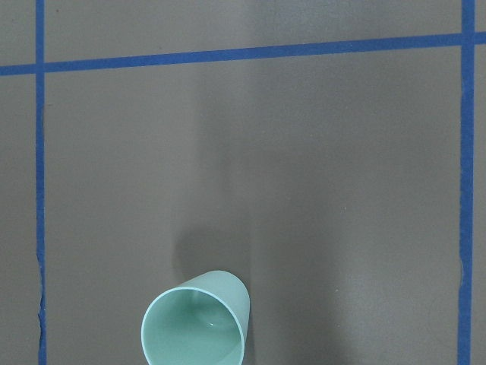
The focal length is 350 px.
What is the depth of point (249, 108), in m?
0.324
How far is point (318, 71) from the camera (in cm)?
31.2
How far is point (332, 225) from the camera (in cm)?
31.2
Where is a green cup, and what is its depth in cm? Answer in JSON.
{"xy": [194, 325], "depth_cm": 32.2}
